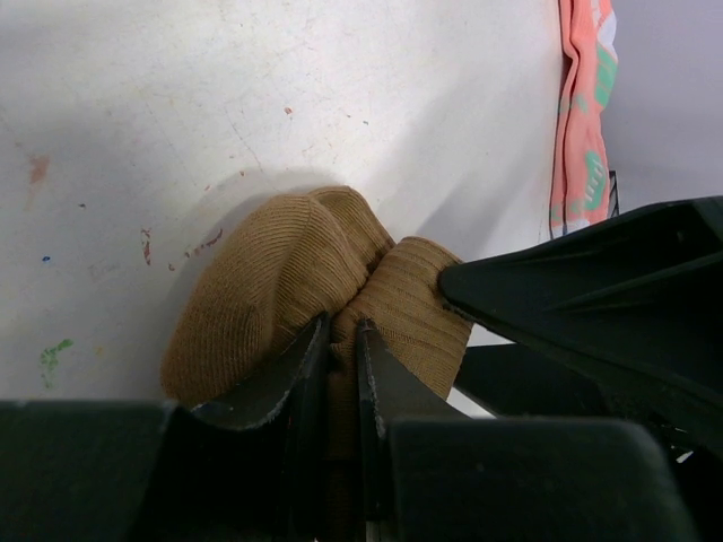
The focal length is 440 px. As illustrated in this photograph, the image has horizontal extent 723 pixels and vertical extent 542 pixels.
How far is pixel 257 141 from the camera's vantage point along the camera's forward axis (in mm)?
131

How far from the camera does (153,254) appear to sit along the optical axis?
109mm

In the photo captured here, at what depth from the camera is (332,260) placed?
0.140 m

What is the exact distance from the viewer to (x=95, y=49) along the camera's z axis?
96 millimetres

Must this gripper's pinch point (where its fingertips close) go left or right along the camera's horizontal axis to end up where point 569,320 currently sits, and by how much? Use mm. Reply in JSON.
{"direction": "right", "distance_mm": 67}

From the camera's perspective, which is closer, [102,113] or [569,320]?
[102,113]

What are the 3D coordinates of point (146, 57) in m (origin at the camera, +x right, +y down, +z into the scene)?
(-0.051, -0.052, 0.104)

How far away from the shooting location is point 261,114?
13.1cm

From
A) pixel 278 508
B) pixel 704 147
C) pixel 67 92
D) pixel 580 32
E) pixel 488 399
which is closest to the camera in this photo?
pixel 278 508

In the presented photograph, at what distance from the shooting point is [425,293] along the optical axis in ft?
0.510

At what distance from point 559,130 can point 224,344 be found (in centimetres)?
34.4

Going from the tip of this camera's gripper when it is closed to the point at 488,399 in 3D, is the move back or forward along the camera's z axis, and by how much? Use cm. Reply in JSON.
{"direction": "forward", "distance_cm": 2.8}

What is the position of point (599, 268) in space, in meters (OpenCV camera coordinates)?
(0.076, -0.002, 0.139)

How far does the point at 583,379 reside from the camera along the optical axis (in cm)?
17.6

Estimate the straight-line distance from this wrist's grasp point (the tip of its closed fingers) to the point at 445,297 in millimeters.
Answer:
36

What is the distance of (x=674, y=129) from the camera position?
1.593 feet

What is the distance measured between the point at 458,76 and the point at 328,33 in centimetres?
9.7

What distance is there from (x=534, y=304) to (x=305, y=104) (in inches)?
3.82

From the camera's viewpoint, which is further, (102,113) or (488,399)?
(488,399)

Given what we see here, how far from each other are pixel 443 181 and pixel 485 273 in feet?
0.280

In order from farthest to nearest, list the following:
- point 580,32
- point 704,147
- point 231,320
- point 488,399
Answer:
1. point 704,147
2. point 580,32
3. point 488,399
4. point 231,320

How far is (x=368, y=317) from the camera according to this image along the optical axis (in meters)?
0.144

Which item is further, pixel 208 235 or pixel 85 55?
pixel 208 235

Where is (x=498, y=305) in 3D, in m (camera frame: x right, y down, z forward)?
(0.043, 0.010, 0.138)

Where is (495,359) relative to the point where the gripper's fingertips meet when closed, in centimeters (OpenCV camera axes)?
(6.3, 1.8, 3.6)

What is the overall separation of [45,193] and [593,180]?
38.6 cm

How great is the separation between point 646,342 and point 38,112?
15.5 centimetres
